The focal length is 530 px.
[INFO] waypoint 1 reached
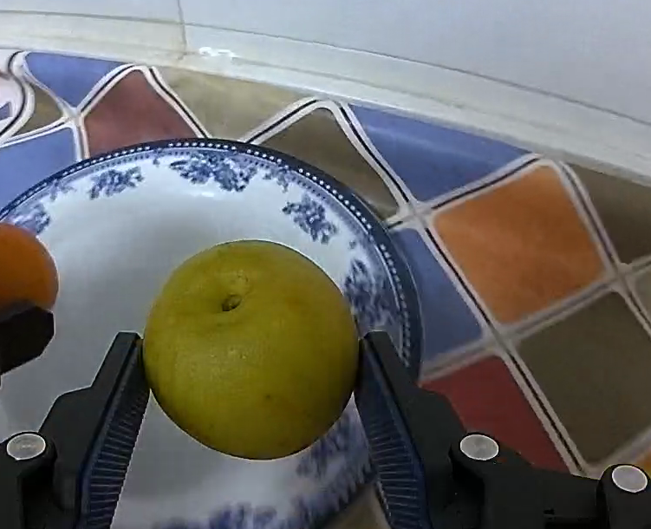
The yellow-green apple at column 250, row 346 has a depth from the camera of 10.0 centimeters.
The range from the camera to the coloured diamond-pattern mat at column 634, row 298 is 23.3 centimeters.
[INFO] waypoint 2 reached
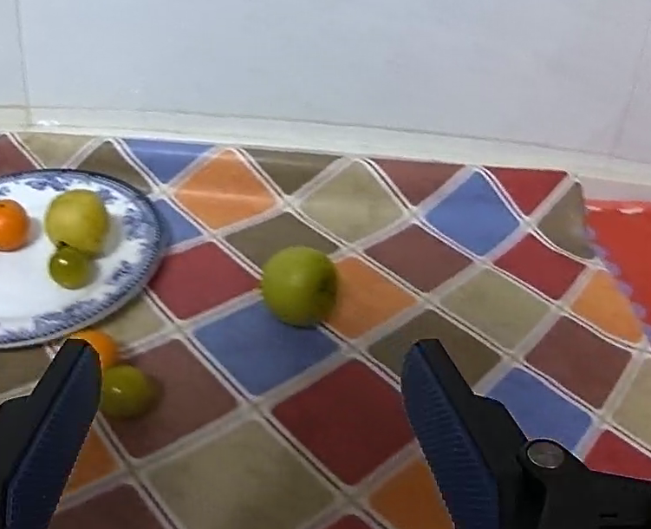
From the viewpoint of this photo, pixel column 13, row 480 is 6.6 centimeters away.
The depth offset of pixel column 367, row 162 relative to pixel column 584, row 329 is 8.2 centimeters.
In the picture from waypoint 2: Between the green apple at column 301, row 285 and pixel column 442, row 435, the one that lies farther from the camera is the green apple at column 301, row 285.
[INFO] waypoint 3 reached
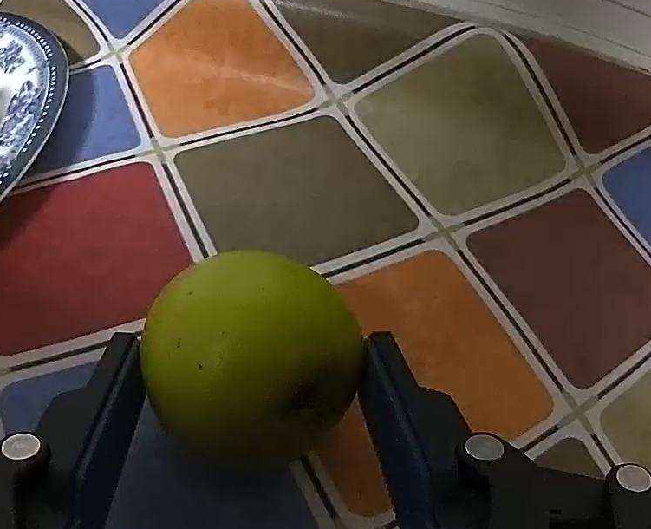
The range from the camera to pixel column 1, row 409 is 12.4 centimeters.
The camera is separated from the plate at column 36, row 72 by 19.6 centimeters.
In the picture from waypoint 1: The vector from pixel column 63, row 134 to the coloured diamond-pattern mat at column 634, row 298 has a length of 33.9 centimeters.
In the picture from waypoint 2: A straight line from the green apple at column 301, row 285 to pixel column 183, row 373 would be 8.7 centimeters long.
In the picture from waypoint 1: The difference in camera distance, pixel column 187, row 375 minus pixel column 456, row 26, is -12.1 centimeters.
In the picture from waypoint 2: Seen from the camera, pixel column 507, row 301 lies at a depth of 38.9 centimeters.
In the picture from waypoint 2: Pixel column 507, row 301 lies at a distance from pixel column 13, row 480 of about 37.1 centimeters.
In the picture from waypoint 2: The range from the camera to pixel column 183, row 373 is 30.1 centimeters.
